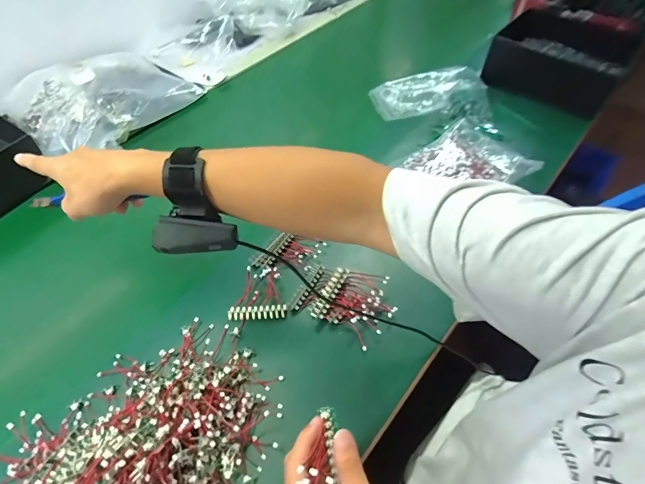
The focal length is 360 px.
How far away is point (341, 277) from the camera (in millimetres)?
461

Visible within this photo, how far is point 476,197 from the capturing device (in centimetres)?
25.6

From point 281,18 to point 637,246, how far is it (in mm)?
1065

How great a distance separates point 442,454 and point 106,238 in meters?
0.609

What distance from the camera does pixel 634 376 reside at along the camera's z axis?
0.682 feet

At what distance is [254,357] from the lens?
431 mm

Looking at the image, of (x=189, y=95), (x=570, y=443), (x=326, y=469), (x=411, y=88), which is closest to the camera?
(x=570, y=443)

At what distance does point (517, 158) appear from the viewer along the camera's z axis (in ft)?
1.779

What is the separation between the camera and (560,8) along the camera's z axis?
85.7 cm

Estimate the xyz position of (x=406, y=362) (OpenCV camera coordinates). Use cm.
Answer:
(10.0, 14.5, 42.7)

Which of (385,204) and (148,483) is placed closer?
(385,204)

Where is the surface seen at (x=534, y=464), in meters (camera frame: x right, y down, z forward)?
(0.158, 0.165, 0.265)

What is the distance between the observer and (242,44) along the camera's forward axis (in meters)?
0.934

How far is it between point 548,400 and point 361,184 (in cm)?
22.1

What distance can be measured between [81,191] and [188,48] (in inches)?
27.95

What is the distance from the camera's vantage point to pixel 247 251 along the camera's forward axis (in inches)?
24.69

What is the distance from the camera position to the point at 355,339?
0.438 m

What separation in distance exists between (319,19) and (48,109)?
75.0 centimetres

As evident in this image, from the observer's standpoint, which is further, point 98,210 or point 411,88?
point 411,88

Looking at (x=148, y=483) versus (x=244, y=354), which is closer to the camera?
(x=148, y=483)

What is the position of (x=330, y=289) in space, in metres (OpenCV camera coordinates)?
(0.010, 0.061, 0.457)

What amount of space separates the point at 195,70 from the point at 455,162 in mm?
703

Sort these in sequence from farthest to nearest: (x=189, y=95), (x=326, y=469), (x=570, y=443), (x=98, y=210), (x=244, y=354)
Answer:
1. (x=189, y=95)
2. (x=244, y=354)
3. (x=98, y=210)
4. (x=326, y=469)
5. (x=570, y=443)
